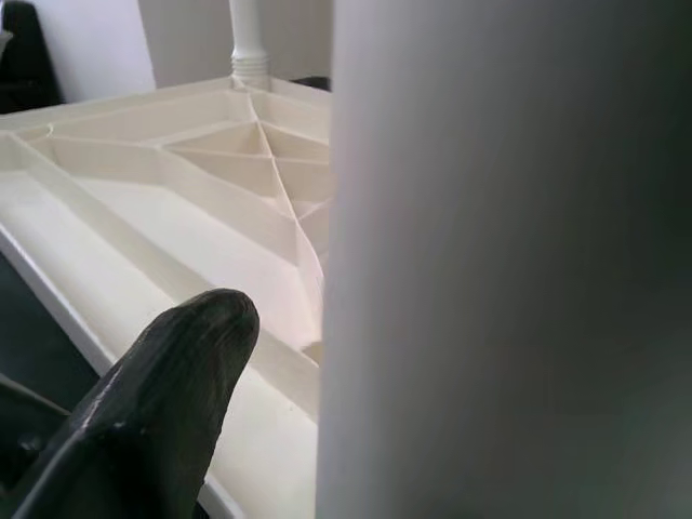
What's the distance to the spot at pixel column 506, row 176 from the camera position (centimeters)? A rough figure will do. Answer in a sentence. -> The camera is separated from the spot at pixel column 506, row 176 by 5 centimeters.
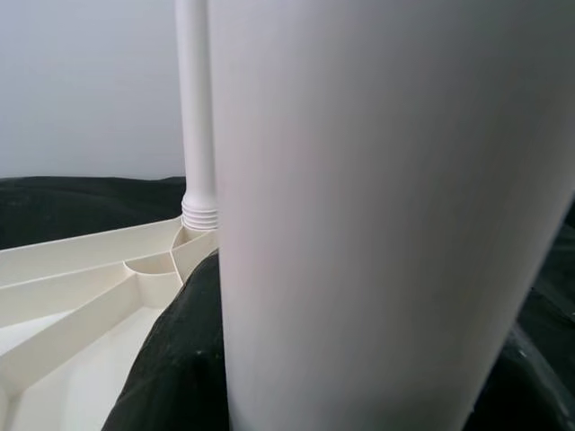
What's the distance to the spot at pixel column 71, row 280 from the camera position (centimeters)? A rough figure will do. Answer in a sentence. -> The camera is separated from the spot at pixel column 71, row 280 by 29 centimeters.
